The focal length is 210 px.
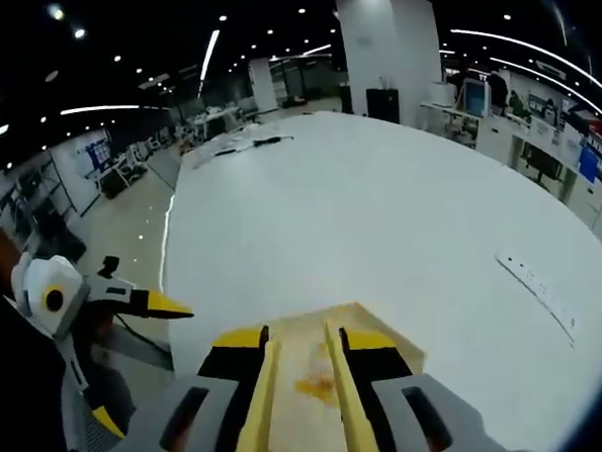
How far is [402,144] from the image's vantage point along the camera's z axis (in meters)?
0.771

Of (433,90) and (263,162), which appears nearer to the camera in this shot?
(263,162)

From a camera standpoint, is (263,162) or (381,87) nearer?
(263,162)

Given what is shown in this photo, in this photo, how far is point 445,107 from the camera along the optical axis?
1.697 m

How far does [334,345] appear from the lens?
0.083 meters

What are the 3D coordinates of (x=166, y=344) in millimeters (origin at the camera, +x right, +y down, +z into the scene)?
(-227, 194, 265)

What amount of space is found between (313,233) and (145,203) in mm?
3927

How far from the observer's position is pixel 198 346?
26.3 cm

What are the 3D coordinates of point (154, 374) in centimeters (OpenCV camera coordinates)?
(-23.3, 22.9, 21.4)

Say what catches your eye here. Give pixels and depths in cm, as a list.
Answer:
- packet [318, 384]: 20.1 cm

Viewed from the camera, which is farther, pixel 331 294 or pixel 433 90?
pixel 433 90

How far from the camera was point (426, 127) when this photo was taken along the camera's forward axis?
87.01 inches

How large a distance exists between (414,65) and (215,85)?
15.817 ft

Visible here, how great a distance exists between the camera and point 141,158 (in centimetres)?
433.6

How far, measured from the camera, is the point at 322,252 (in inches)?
14.98

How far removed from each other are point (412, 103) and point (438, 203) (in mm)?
2466

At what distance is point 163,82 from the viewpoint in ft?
12.335

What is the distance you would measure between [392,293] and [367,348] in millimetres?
240
